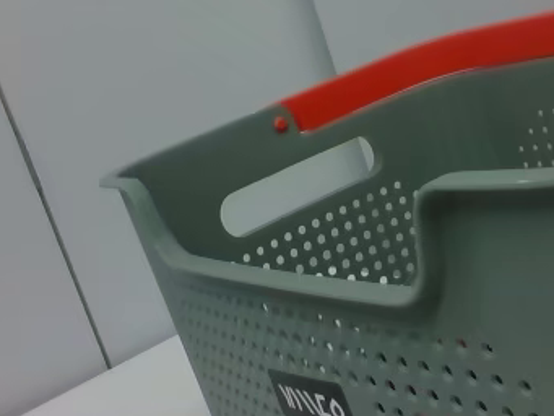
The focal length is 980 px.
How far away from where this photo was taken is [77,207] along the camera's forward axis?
2.800 feet

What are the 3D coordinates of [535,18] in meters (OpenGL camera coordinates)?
(0.144, 0.106, -0.545)

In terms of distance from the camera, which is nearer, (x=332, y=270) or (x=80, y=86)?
(x=332, y=270)

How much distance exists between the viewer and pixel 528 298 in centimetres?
26.1

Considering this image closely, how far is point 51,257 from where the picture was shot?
0.85 meters

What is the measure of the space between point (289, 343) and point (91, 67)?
0.52 m

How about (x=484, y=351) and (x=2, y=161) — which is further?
(x=2, y=161)

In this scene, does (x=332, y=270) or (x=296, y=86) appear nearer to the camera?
(x=332, y=270)

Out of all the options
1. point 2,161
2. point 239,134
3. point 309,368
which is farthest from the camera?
point 2,161

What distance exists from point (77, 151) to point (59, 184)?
0.03m

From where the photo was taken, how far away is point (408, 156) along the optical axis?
610mm

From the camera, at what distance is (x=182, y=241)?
54.0 cm

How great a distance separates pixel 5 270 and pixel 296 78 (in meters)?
0.32

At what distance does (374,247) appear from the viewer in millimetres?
604

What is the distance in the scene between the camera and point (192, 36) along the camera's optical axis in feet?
2.88

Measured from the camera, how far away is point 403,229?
613mm

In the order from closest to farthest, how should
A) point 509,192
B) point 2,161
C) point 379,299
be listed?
point 509,192, point 379,299, point 2,161

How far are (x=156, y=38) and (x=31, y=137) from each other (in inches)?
5.49

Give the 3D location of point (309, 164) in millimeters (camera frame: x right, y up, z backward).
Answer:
(32, 42, -951)

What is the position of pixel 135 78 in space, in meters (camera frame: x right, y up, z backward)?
(-0.124, 0.114, -0.862)

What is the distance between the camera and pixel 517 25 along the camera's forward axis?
0.56 m

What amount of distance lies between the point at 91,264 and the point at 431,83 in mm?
386
